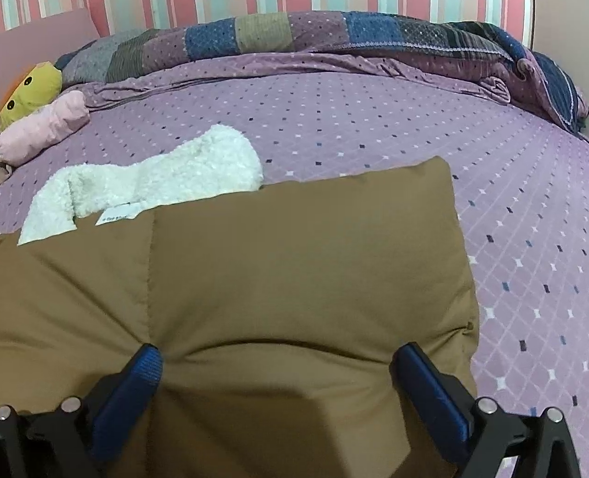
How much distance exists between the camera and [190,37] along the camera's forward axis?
0.707m

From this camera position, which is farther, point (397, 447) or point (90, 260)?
point (90, 260)

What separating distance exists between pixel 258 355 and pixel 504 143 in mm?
564

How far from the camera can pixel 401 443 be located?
7.9cm

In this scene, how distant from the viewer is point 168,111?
1.715 ft

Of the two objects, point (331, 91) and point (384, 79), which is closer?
point (331, 91)

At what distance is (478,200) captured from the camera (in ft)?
0.870

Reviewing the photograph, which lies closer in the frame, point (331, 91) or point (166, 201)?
point (166, 201)

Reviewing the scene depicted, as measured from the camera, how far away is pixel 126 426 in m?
0.064

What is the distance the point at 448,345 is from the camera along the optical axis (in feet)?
0.361

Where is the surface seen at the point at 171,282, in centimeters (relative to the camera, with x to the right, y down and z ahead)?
(-5.2, 1.8, 11.2)

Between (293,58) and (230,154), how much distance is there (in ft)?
2.198

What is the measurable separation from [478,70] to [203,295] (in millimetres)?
1047

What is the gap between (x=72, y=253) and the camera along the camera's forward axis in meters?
0.112

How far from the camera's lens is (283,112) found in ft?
1.479

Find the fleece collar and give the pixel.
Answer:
(166, 175)

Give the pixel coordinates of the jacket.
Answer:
(277,258)

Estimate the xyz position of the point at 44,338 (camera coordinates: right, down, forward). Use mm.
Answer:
(-112, 43, 85)

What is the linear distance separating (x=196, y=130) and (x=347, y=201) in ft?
1.220

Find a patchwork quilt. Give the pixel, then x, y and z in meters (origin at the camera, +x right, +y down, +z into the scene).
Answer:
(323,36), at (0.095, -0.603, 0.688)
